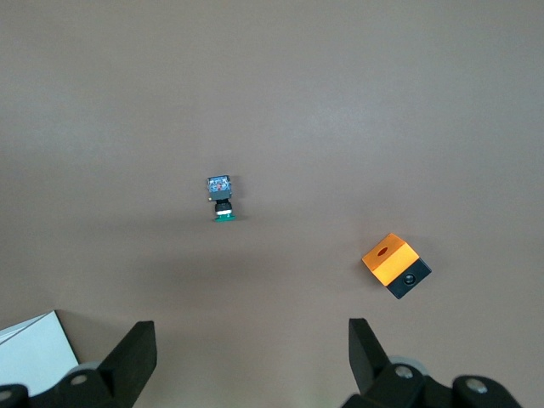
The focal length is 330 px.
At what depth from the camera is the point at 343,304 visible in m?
0.611

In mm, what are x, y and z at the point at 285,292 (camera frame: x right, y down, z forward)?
(21, 163, 611)

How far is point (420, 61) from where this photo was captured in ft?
1.791

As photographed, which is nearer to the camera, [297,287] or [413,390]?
[413,390]

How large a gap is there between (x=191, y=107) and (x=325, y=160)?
0.820 feet

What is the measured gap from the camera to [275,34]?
546 mm

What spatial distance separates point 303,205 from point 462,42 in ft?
1.240

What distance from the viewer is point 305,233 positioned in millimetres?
594

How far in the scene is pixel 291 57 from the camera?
55.1cm

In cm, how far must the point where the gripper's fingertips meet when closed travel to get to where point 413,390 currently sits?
8.6

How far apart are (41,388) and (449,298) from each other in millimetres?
726

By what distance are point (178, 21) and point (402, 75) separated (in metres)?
0.386

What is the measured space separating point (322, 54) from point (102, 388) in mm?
561

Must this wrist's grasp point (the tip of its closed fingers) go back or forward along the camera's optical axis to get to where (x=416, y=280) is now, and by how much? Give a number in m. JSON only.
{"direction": "forward", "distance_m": 0.360}

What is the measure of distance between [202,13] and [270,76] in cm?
15.3

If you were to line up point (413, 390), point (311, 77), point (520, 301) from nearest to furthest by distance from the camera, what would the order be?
point (413, 390), point (311, 77), point (520, 301)

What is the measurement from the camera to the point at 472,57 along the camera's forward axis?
0.542 m

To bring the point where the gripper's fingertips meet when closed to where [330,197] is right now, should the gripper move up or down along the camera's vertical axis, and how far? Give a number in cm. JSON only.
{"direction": "up", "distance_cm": 7.3}

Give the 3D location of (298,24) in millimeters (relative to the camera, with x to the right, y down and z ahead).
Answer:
(41, -301, 542)

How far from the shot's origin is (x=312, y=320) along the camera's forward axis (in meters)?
0.618

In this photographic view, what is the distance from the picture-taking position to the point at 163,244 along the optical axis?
1.981 ft

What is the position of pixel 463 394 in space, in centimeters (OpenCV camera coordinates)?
(5.4, 5.4, 9.3)

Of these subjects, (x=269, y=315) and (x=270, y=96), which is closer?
(x=270, y=96)

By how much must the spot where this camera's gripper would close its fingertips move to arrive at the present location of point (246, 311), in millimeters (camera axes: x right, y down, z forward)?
(-40, 140, 455)

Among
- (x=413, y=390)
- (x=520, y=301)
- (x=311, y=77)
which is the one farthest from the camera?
(x=520, y=301)

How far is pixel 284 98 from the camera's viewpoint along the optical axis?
0.561 metres
